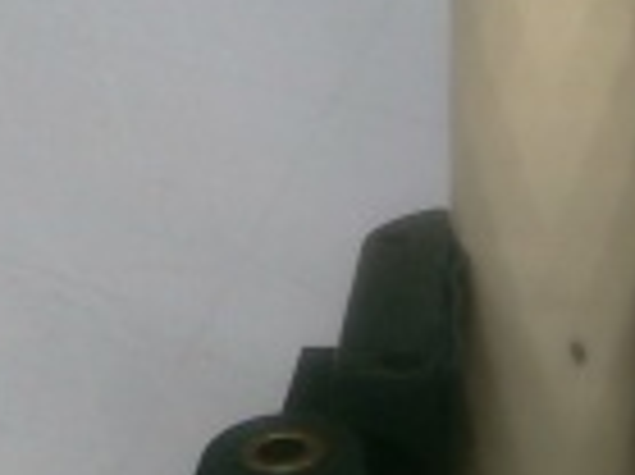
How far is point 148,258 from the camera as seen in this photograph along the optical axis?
0.223 metres

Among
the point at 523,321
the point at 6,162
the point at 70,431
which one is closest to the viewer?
the point at 523,321

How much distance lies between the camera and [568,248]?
90 millimetres

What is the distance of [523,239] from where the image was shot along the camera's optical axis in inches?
3.59

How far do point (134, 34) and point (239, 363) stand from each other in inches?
4.14

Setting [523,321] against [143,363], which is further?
[143,363]

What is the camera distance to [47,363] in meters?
0.210

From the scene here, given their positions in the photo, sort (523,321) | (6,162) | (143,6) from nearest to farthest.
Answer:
(523,321) → (6,162) → (143,6)

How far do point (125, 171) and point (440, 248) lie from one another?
0.152m

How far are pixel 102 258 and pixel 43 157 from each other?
0.118 feet

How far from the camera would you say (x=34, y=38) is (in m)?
0.272

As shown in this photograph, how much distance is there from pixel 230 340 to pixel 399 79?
0.079m

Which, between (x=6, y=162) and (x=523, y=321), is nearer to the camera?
(x=523, y=321)

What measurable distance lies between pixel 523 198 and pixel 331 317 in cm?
11.7

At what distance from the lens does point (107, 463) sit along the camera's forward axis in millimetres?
194

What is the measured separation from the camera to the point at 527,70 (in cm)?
9.1

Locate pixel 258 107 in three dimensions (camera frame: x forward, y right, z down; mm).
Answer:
(245, -13, -31)

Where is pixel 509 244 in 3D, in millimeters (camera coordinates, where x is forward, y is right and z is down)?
(92, 18, 1)

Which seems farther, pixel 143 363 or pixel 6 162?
pixel 6 162

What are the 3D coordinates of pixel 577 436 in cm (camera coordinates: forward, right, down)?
(9.0, 2.4, 1.9)

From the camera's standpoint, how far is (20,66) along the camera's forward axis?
266 mm

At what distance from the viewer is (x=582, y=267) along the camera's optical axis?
0.090 meters
